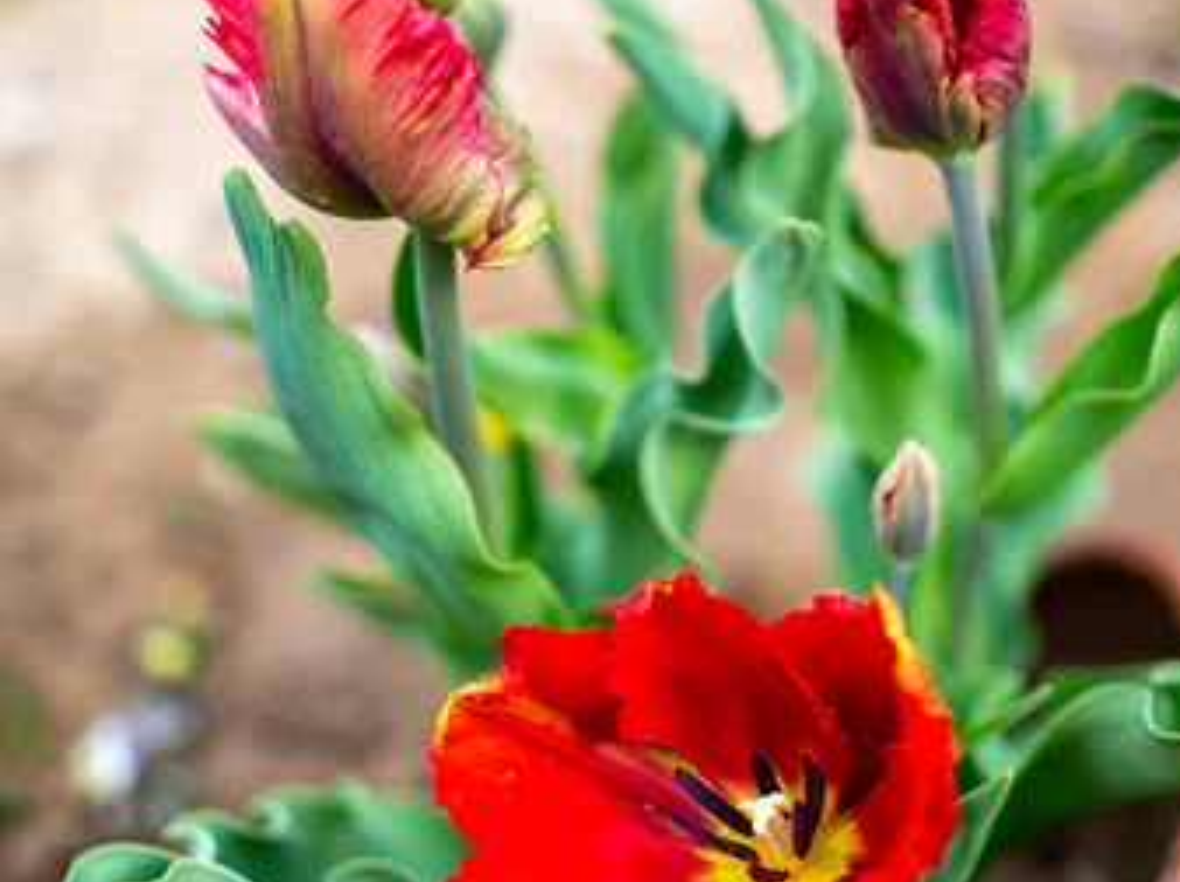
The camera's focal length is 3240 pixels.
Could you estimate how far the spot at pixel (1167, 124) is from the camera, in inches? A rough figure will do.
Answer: approximately 23 in
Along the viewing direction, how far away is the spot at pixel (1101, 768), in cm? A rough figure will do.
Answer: approximately 53 cm
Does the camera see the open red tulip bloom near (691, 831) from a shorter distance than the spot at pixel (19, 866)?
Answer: yes
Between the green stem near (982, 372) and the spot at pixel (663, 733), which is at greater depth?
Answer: the green stem near (982, 372)
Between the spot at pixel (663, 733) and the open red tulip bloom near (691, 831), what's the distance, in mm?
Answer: approximately 20 mm
